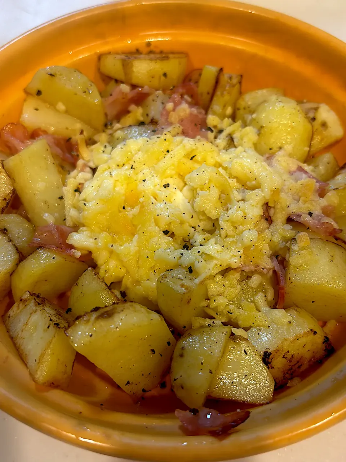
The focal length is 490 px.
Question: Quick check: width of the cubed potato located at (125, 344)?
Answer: 2.7 cm

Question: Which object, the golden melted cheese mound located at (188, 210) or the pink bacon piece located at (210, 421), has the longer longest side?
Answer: the golden melted cheese mound

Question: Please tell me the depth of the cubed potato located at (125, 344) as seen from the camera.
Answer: 16.9 cm

